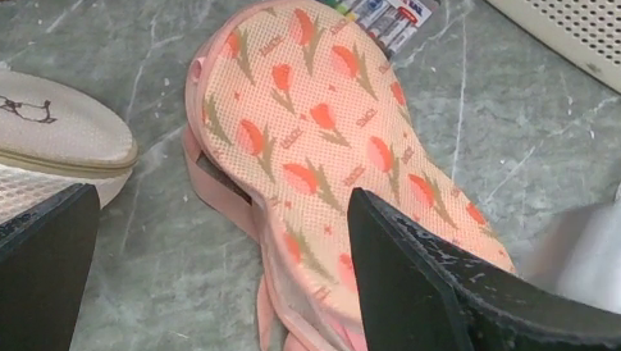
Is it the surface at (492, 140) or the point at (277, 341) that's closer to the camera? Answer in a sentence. Of the two, the surface at (492, 140) and the point at (277, 341), the one nearest the camera is the point at (277, 341).
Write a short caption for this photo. Gripper over fabric items on a grey surface
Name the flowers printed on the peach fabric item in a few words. Red-orange tulips
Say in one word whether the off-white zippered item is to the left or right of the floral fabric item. Left
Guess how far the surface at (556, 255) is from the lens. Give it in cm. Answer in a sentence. From the lens, the surface at (556, 255) is about 53.0 cm away.
